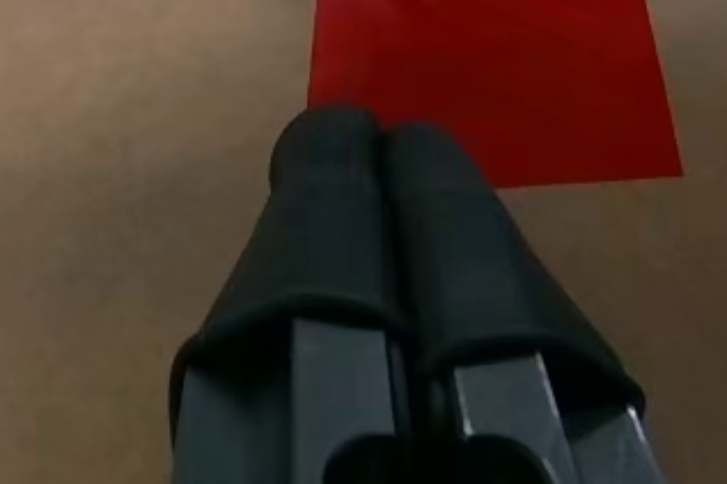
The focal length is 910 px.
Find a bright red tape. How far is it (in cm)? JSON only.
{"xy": [494, 26], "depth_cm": 12.6}
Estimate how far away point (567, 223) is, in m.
0.105
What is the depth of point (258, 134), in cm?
11.8
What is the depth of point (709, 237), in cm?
10.2
